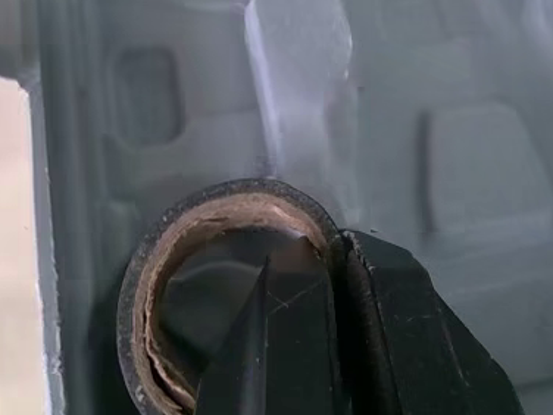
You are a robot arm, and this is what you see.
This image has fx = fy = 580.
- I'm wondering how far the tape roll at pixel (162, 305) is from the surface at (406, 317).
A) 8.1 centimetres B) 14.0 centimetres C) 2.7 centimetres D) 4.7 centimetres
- D) 4.7 centimetres
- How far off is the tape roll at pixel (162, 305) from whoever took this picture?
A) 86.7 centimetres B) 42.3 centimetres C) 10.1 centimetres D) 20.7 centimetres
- C) 10.1 centimetres
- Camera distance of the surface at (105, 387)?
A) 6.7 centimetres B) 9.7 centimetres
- B) 9.7 centimetres
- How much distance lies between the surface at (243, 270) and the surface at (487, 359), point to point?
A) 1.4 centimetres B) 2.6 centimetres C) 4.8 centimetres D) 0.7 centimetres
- C) 4.8 centimetres
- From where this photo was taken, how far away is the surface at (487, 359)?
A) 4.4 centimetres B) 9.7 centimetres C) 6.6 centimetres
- C) 6.6 centimetres
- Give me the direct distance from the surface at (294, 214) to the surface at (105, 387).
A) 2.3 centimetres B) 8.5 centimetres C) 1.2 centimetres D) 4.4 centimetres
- D) 4.4 centimetres
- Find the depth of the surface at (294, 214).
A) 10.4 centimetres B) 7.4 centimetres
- A) 10.4 centimetres
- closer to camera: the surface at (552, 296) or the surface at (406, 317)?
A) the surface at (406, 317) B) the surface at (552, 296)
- A) the surface at (406, 317)
